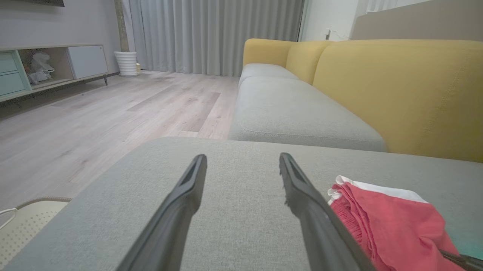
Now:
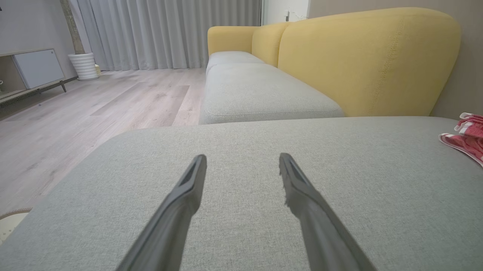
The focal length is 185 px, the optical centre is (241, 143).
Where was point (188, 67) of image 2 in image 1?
[221, 74]
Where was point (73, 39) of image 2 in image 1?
[121, 38]
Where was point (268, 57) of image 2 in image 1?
[304, 74]
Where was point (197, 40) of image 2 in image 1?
[234, 49]
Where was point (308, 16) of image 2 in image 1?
[351, 37]
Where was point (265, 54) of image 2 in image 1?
[301, 70]
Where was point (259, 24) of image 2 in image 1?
[296, 39]
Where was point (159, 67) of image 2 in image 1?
[194, 71]
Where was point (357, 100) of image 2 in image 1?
[404, 134]
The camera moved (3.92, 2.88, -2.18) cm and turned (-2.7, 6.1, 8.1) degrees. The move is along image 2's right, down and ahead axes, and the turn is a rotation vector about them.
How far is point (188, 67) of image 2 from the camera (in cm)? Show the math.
Same point in image 1: (221, 74)
Lens distortion: small
With the camera's turn undone = (221, 74) rotated by (2.7, -6.1, -8.1) degrees = (190, 67)
Shift in x = 190 - 188 = 2 px, too small to triangulate
Depth by eye ≈ 356.0 cm
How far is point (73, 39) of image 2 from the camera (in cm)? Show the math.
Same point in image 1: (121, 38)
Lens distortion: too large to triangulate
Depth by eye ≈ 251.2 cm
